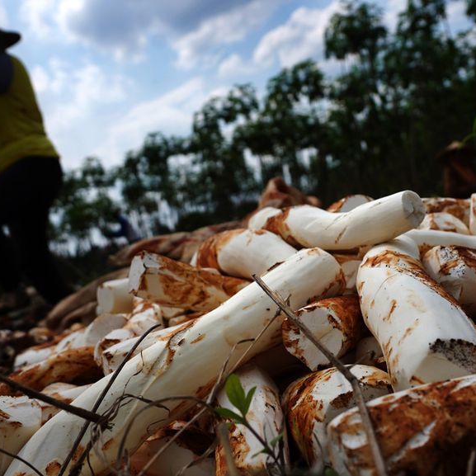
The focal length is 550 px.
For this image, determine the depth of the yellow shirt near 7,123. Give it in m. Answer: about 2.68 m
